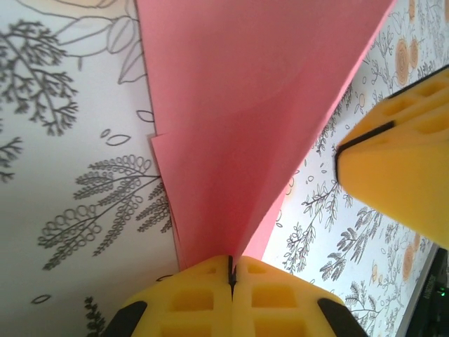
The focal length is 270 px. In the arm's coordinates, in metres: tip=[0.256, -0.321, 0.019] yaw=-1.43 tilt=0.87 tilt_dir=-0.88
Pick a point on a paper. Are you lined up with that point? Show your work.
Paper: at (247, 84)
Where the gripper would land if lowered vertically: (221, 265)
Error right in the picture: about 0.003 m
Error up in the picture: about 0.061 m
Picture right, in the arm's axes = (cos(yaw), sin(yaw)) = (cos(-1.43), sin(-1.43)) = (0.140, -0.990)
Picture up, in the arm's axes = (-sin(yaw), cos(yaw)) = (0.990, 0.140)
Move = error right * picture right + error up * picture up = 0.003 * (0.140, -0.990) + 0.061 * (0.990, 0.140) = (0.061, 0.006) m
Goal = tip + move = (0.256, -0.321) + (0.061, 0.006) = (0.317, -0.315) m
Distance to move = sqrt(0.061^2 + 0.006^2) = 0.061 m
Lined up (within 0.02 m)? 0.061 >= 0.02, so no
